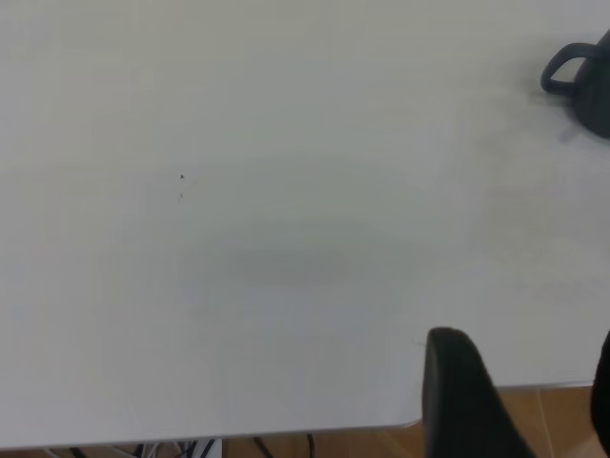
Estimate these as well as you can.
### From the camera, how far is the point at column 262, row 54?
Close to 61.3 cm.

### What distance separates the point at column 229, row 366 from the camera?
I'd estimate 47.5 cm.

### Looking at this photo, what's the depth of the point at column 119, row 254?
I'd say 51.9 cm.

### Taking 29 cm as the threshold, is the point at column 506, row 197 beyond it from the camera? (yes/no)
yes

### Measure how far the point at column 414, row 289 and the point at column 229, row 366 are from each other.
About 16.8 cm.

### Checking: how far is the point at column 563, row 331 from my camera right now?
Its depth is about 48.2 cm.

